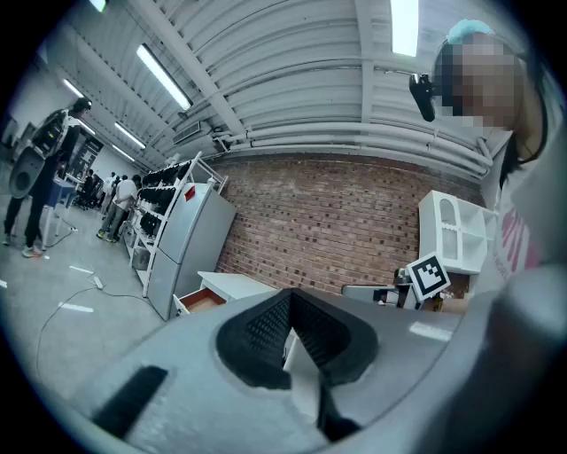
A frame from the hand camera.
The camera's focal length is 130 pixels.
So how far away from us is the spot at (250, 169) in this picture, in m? 2.037 m
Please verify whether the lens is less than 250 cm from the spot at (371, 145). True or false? true
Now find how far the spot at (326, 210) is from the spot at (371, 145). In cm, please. 103.6 cm
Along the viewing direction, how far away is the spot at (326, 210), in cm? 141.4 cm
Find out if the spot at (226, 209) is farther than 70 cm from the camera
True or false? true
